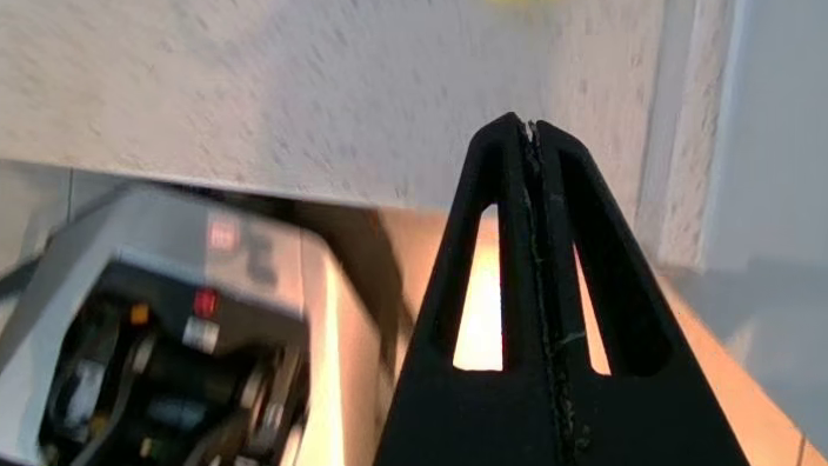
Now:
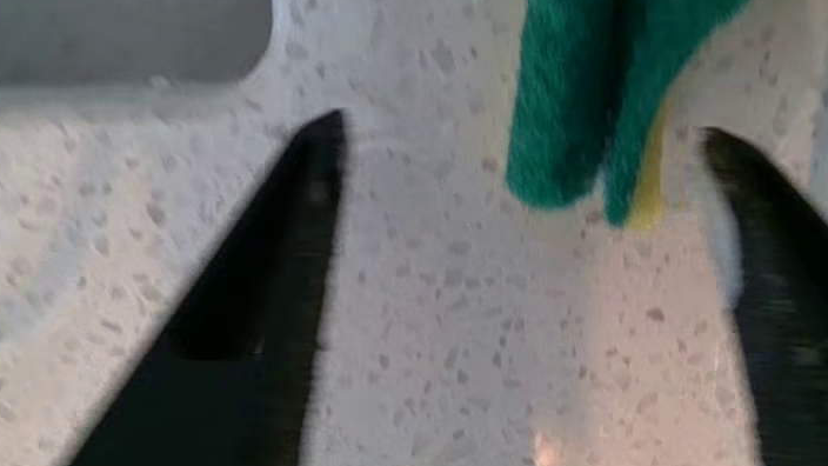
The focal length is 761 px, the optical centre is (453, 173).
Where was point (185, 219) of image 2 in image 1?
[363, 3]
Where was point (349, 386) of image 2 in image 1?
[424, 105]
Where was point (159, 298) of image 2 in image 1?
[342, 43]
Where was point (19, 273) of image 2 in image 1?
[280, 20]
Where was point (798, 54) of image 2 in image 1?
out of view
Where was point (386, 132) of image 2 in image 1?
out of view
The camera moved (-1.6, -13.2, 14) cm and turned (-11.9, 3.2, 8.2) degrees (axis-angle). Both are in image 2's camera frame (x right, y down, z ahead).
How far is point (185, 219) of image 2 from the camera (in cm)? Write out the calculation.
In image 1: (363, 3)
Lens distortion: small
With the camera's turn undone = (363, 3) rotated by (11.9, -3.2, -8.2) degrees = (274, -156)
Shift in y = -156 − 219 = -375 px
Pixels from centre = -156 − 173 = -329 px
Depth = (focal length × move down − pixels from centre × move ahead) ÷ shift = (761 × (-13.2) − (-329) × 14) ÷ (-375) = (-10045.2 − (-4606)) ÷ (-375) = -5439.2 ÷ (-375) = 14.5 cm
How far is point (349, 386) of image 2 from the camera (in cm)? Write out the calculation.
In image 1: (424, 105)
Lens distortion: small
With the camera's turn undone = (424, 105) rotated by (11.9, -3.2, -8.2) degrees = (358, -52)
Shift in y = -52 − 386 = -438 px
Pixels from centre = -52 − 173 = -225 px
Depth = (focal length × move down − pixels from centre × move ahead) ÷ shift = (761 × (-13.2) − (-225) × 14) ÷ (-438) = (-10045.2 − (-3150)) ÷ (-438) = -6895.2 ÷ (-438) = 15.7 cm
